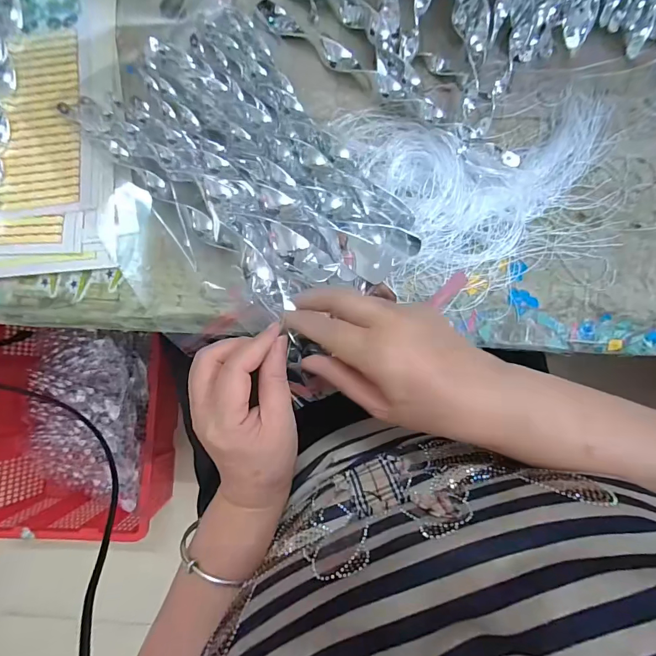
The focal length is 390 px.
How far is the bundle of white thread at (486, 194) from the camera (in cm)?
35.1
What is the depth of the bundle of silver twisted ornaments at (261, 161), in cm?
33.3
